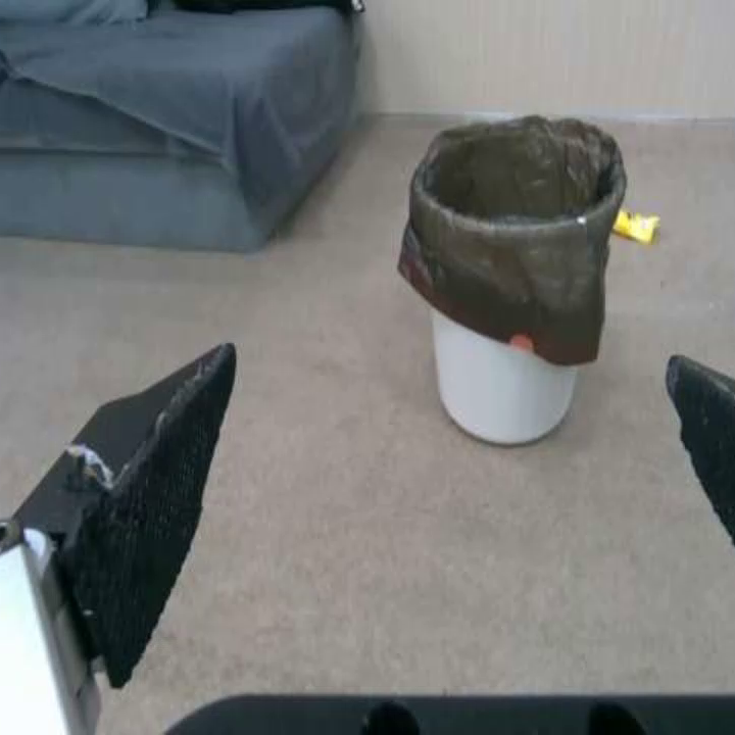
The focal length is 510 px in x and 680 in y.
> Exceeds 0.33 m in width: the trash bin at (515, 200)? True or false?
false
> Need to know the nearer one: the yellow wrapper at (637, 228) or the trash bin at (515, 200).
the trash bin
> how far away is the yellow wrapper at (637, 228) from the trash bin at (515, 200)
~419 mm
